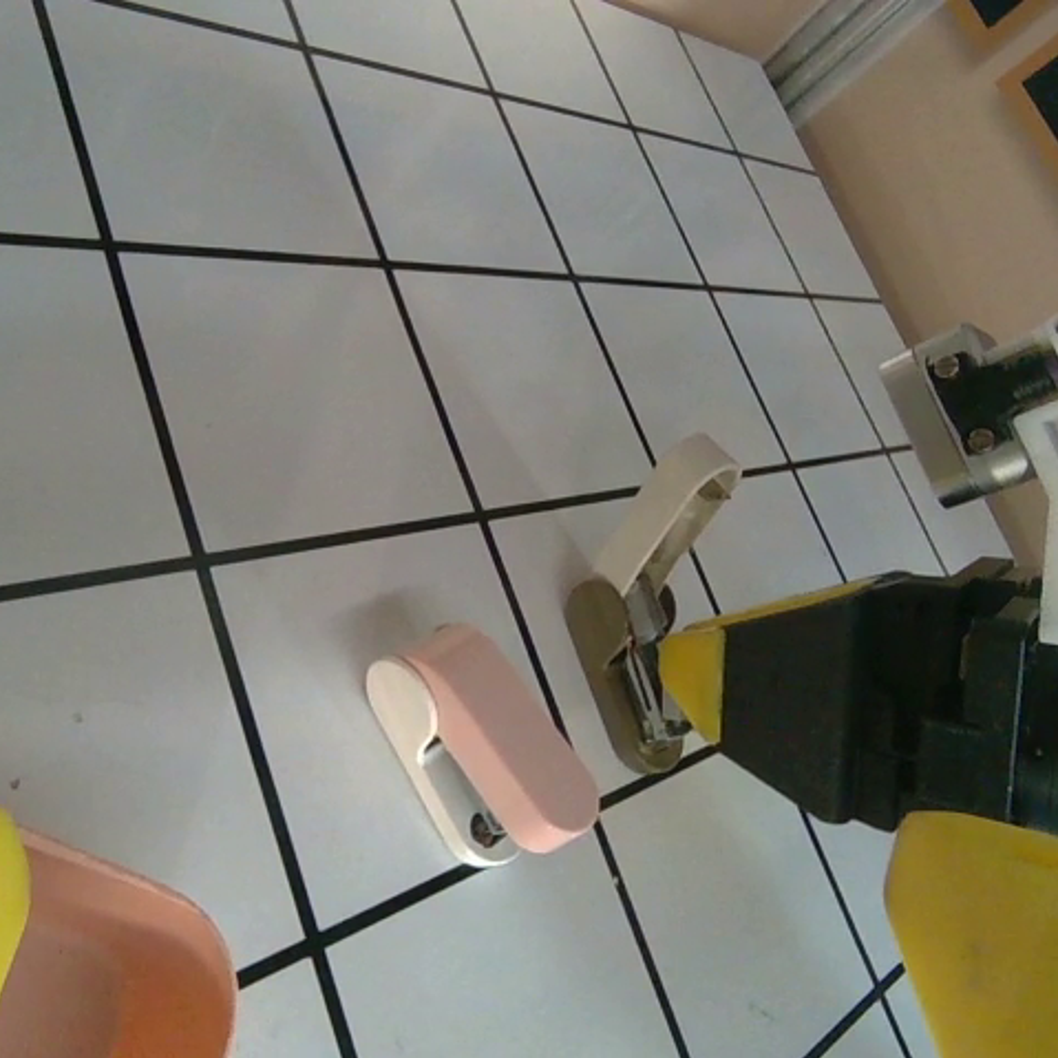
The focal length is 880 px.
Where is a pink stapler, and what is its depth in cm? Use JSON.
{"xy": [504, 789], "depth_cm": 21.7}
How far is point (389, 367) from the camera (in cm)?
29.8
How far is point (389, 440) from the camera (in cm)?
28.5
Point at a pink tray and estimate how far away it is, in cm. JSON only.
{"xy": [122, 972], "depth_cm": 18.3}
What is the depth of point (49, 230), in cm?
24.6
